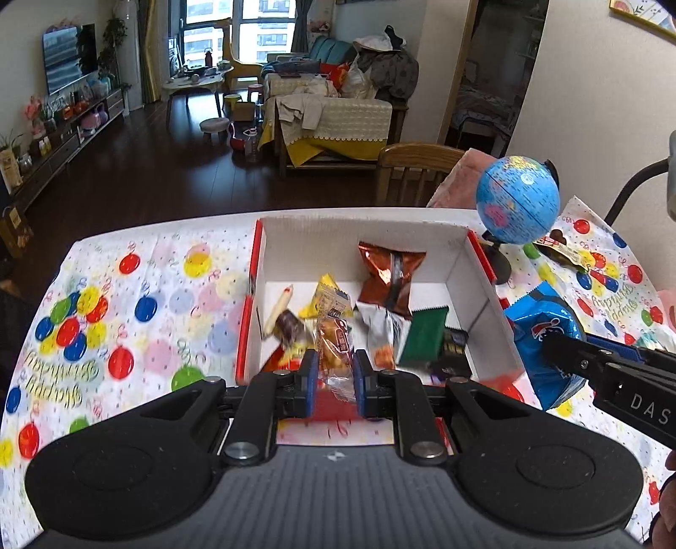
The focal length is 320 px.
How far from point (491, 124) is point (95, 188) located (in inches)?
153.37

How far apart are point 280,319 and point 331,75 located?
228.4cm

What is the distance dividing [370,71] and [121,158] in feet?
7.548

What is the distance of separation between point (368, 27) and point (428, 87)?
1.172 m

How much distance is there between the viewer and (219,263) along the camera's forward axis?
18.18 inches

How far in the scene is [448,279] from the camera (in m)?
0.467

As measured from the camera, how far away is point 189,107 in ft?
10.601

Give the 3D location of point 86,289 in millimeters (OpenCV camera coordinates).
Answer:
(-398, 14, 394)

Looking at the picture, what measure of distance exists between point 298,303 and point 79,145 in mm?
3347

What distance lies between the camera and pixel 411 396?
0.084m

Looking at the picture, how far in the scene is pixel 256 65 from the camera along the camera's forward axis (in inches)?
139.90

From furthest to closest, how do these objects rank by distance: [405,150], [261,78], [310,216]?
[261,78] → [405,150] → [310,216]

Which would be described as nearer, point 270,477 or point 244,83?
point 270,477

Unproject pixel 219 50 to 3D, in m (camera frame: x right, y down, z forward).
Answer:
(-1.648, -3.292, 3.407)

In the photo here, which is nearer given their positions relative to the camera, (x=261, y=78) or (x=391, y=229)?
(x=391, y=229)

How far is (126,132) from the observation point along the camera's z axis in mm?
2725

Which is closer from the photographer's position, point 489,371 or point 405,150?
point 489,371

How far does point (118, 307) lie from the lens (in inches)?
15.04

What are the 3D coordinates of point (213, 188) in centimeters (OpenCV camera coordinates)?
(-83.6, -63.4, 200.6)

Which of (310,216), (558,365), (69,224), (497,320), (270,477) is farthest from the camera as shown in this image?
(69,224)

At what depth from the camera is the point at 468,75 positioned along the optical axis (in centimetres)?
402.0

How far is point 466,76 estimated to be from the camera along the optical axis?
4.046 m

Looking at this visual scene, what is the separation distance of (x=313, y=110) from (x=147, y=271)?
1590mm
